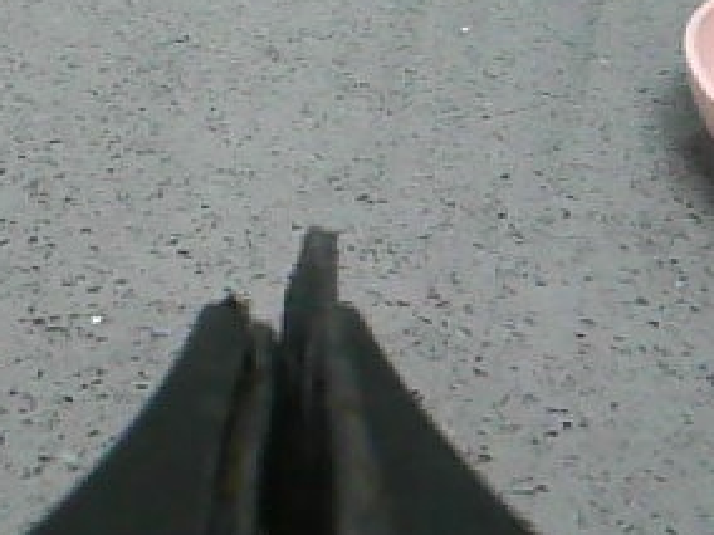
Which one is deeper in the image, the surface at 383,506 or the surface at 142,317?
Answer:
the surface at 142,317
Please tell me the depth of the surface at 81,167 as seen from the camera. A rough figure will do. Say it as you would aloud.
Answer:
twenty-nine centimetres
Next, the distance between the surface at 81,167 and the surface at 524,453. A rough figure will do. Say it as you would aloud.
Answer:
thirteen centimetres
